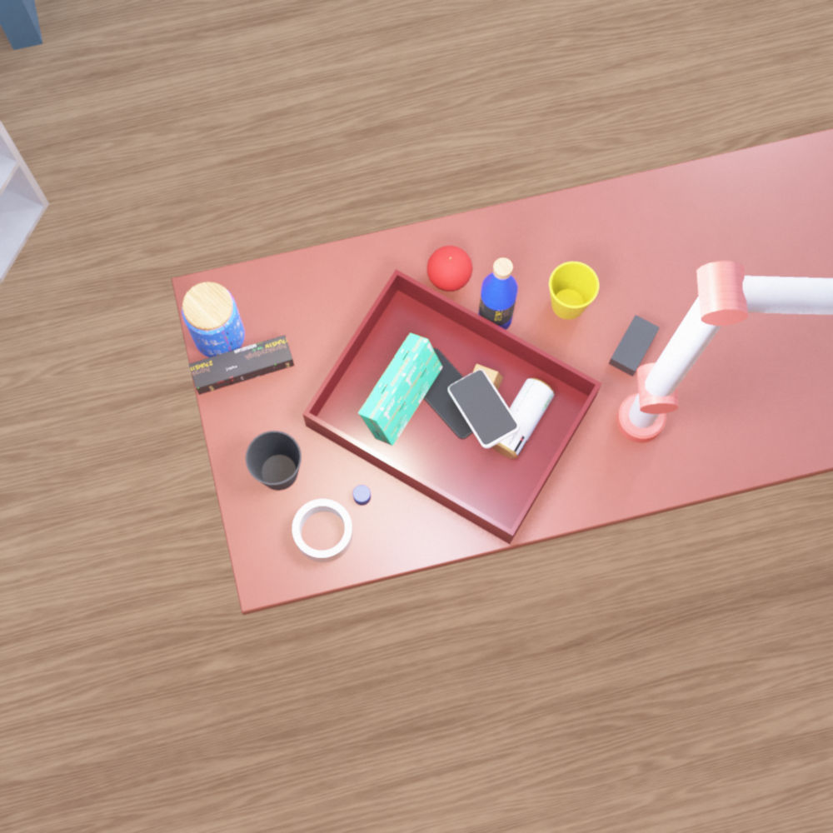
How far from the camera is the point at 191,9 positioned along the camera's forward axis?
364.3 centimetres

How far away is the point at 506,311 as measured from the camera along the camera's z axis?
2.328 meters

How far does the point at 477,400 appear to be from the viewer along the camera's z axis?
2.306 m

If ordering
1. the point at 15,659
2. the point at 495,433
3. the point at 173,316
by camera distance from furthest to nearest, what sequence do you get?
the point at 173,316 > the point at 15,659 > the point at 495,433

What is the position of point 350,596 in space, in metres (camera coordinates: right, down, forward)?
(-0.153, 0.416, 3.211)

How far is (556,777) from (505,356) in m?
1.149

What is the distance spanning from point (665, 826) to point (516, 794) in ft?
1.091

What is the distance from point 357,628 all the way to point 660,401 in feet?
4.114

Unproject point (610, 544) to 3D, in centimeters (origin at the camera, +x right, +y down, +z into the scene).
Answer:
(45.1, 29.8, 324.6)

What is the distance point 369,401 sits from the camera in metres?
2.281

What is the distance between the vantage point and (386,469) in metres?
2.329

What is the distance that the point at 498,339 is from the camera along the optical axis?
7.821ft

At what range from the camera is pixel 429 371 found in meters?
2.348

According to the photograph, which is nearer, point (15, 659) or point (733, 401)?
point (733, 401)

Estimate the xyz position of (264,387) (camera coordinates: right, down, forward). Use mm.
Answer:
(-261, -49, 2396)

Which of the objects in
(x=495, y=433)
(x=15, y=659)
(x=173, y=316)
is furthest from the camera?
(x=173, y=316)

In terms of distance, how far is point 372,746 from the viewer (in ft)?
10.225

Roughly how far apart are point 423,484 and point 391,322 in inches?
12.53

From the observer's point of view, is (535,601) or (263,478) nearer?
(263,478)

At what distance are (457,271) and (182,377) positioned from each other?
117.5 cm

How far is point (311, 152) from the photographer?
3.527 m

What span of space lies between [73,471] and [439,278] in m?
1.293
